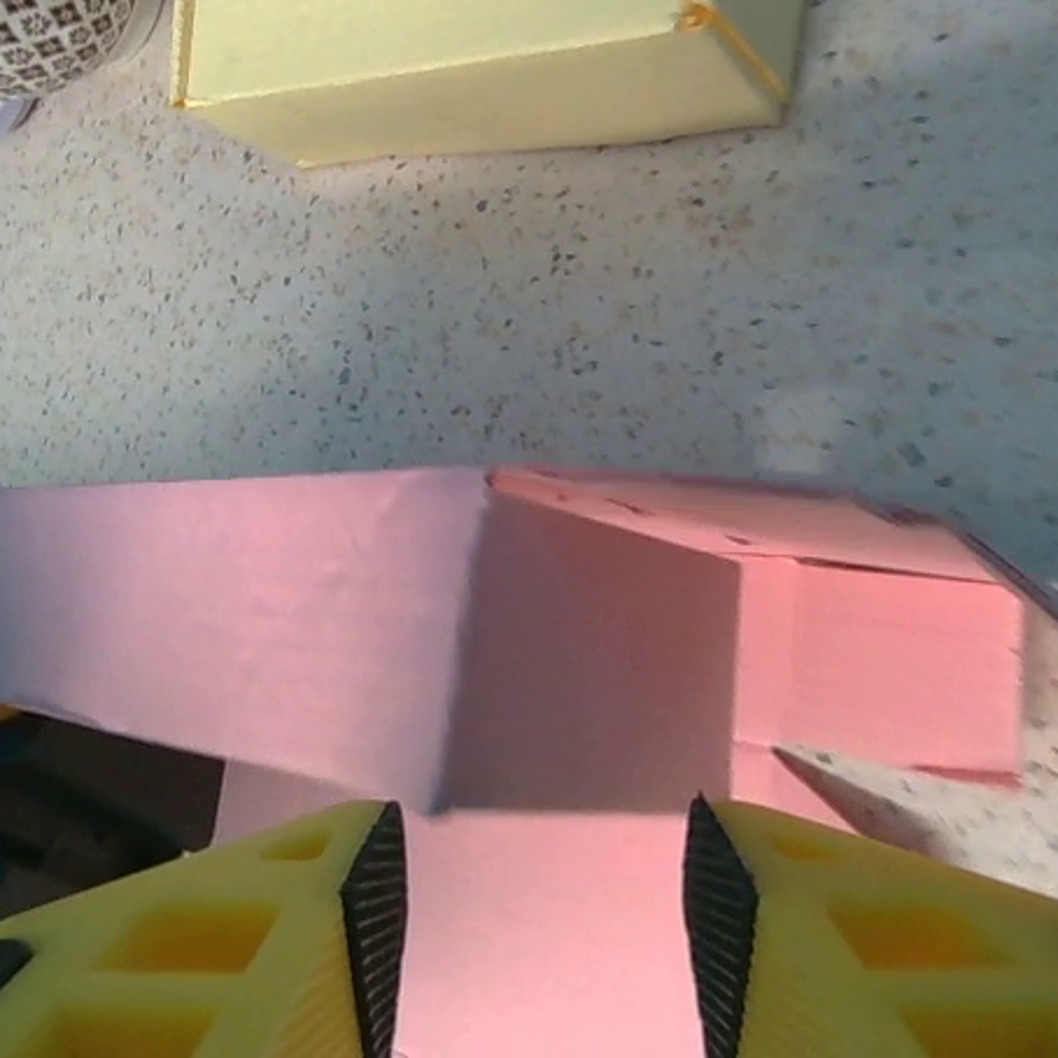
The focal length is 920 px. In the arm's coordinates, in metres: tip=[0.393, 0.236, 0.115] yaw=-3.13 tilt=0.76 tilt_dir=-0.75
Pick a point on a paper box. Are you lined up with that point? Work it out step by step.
Paper box: pixel (325, 50)
Spot straight below the gripper: (844, 698)
Error right in the picture ≈ -0.096 m
Error up in the picture ≈ 0.141 m
Picture right, in the arm's axes = (cos(yaw), sin(yaw)) = (cos(-3.13), sin(-3.13)) = (-1.000, -0.012)
Picture up, in the arm's axes = (-sin(yaw), cos(yaw)) = (0.012, -1.000)
Move = error right × picture right + error up × picture up = -0.096 × (-1.000, -0.012) + 0.141 × (0.012, -1.000) = (0.098, -0.140) m
Target = tip + move = (0.393, 0.236) + (0.098, -0.140) = (0.491, 0.096) m
Length of the move = √(0.098² + (-0.140)²) = 0.171 m
Lined up (within 0.02 m)? 0.171 ≥ 0.02, so no
